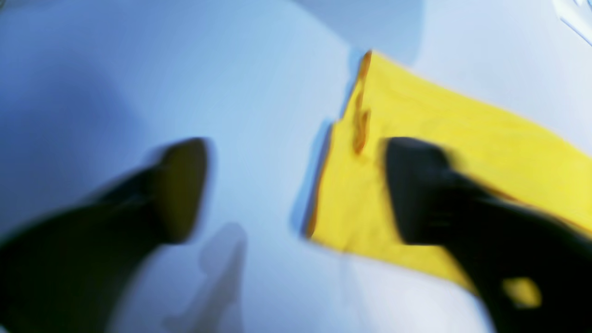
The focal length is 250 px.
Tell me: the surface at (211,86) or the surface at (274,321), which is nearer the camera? The surface at (274,321) is closer to the camera.
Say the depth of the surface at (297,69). That's 287 millimeters.
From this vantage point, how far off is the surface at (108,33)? It's about 259 millimeters away.
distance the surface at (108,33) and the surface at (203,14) Just about 100 millimeters.
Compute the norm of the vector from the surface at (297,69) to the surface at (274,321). They're about 255 millimeters apart.
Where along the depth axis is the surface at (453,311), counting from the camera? Its depth is about 252 millimeters.
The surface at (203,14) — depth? About 286 millimeters.
